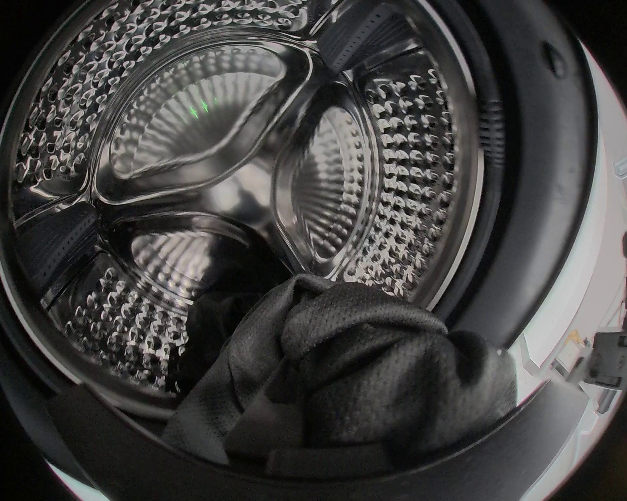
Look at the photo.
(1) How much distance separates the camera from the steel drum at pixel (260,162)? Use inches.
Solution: Somewhere near 8 inches.
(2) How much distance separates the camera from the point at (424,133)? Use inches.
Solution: Somewhere near 8 inches.
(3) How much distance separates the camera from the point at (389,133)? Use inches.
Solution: Somewhere near 10 inches.
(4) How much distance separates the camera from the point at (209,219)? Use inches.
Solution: Somewhere near 9 inches.
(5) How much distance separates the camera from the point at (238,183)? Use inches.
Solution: Somewhere near 8 inches.
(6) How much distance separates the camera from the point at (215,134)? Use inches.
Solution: Somewhere near 7 inches.
